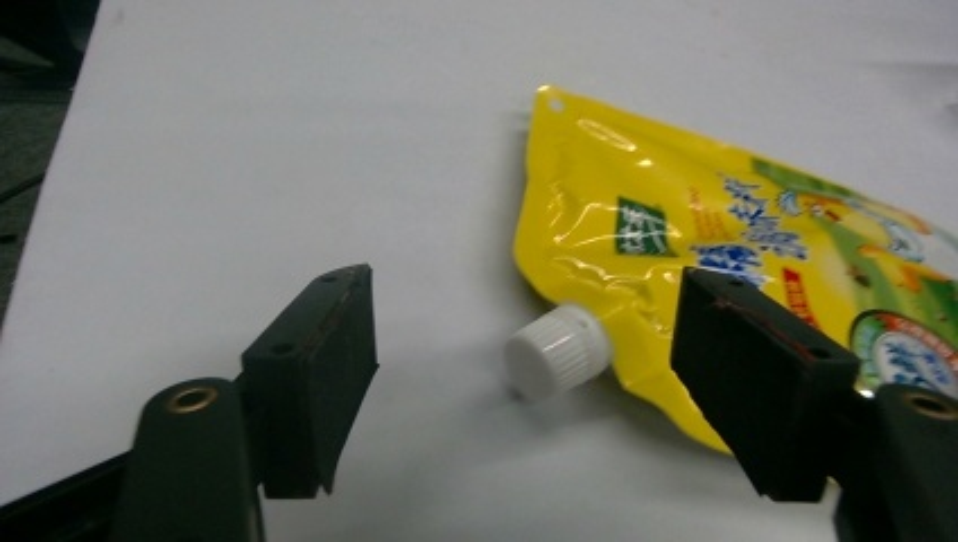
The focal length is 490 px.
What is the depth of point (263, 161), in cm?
17.7
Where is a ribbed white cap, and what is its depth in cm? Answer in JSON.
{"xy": [561, 348], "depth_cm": 12.9}
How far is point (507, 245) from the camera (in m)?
0.174
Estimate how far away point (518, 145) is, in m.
0.212
